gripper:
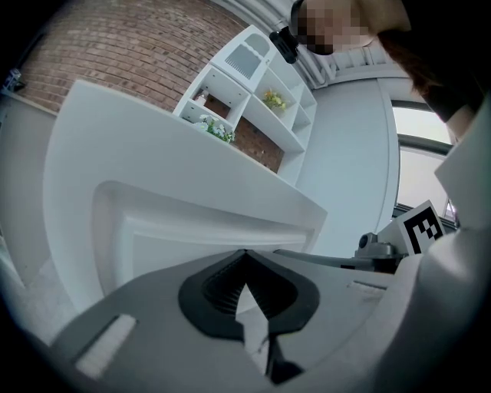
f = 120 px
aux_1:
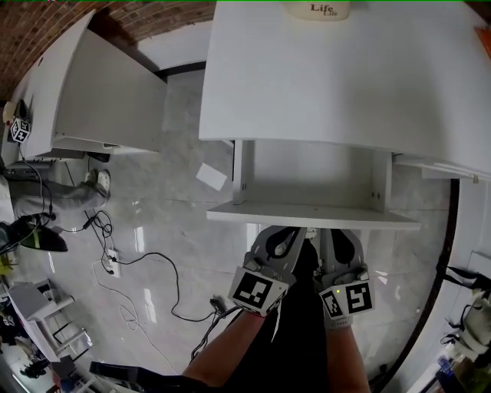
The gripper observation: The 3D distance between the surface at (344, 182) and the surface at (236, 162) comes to 1.229 m.
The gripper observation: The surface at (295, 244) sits 0.155 m from the camera.
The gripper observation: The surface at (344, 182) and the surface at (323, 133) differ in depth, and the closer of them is the surface at (344, 182).
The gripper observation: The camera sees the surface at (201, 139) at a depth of 0.073 m.
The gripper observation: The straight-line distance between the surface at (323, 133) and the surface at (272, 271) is 1.606 m.
